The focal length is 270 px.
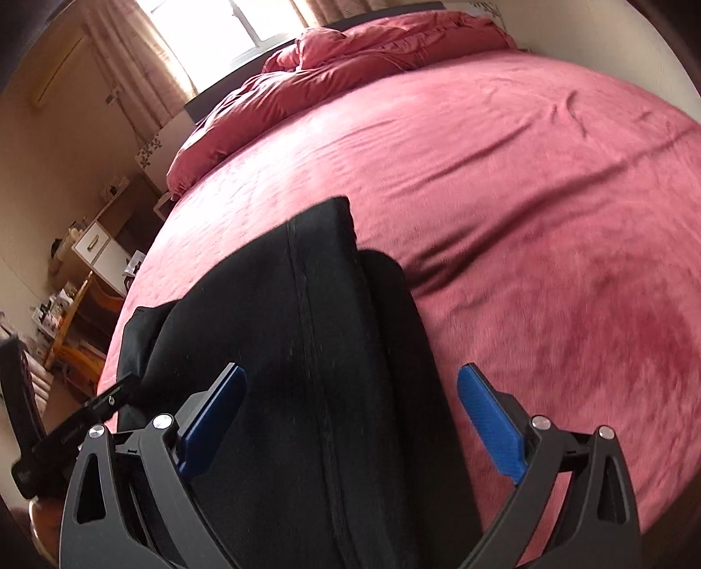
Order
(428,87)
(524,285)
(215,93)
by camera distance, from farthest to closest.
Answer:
1. (215,93)
2. (428,87)
3. (524,285)

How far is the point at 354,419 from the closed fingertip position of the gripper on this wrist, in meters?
0.04

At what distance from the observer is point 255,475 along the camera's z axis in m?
0.10

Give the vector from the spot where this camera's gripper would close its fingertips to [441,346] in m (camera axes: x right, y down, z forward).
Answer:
(0.053, -0.005, 0.021)

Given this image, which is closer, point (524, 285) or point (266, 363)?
point (266, 363)

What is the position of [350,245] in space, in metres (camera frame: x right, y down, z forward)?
(0.000, -0.025, 0.138)

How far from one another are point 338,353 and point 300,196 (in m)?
0.26

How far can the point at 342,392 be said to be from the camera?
0.10 m

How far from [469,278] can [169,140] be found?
2004mm

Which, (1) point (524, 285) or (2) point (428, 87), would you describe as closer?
(1) point (524, 285)

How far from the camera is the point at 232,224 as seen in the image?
362 millimetres

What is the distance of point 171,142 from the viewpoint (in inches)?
51.53

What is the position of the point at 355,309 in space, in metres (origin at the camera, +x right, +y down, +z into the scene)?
(0.002, 0.007, 0.119)

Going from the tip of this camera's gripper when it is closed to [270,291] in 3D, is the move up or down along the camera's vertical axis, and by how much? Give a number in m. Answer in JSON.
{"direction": "up", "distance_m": 0.037}

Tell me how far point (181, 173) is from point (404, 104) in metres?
0.86

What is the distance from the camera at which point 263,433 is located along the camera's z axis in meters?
0.11

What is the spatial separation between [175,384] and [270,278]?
0.309 feet

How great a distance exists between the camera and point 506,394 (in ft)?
0.26

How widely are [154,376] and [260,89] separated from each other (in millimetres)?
1062

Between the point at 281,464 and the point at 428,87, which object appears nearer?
the point at 281,464

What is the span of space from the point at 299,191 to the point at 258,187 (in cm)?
13.6

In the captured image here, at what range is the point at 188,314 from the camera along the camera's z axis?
0.15 metres

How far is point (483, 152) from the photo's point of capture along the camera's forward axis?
0.23 metres

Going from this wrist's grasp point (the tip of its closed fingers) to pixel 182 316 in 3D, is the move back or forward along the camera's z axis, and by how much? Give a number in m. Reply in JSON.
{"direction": "forward", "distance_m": 0.024}

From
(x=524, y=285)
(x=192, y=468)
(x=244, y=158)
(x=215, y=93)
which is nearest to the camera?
(x=192, y=468)

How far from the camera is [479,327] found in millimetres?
145

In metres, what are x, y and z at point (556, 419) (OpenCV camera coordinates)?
(0.105, 0.064, 0.096)
